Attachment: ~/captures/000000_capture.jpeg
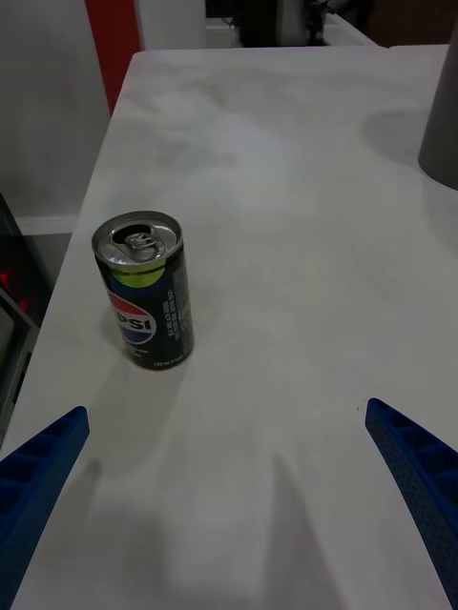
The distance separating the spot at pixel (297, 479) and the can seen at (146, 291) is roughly 14.1 centimeters.
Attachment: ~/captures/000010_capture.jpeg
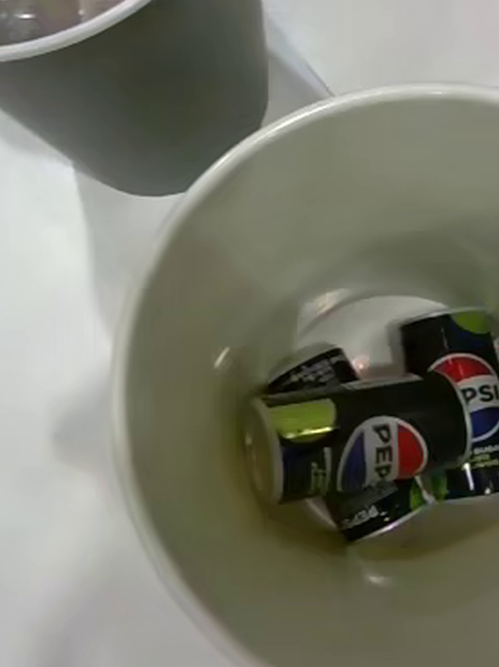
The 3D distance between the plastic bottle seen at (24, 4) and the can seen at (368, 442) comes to 31.5 centimeters.
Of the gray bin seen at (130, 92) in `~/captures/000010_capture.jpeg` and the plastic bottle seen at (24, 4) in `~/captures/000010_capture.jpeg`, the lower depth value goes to the gray bin.
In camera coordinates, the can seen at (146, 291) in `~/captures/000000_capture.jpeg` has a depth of 21.1 centimeters.
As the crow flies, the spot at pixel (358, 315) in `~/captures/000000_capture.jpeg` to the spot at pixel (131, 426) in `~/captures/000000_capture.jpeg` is 19.6 centimeters.
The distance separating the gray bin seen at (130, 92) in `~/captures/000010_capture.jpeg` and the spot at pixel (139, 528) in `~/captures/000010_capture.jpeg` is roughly 21.0 centimeters.
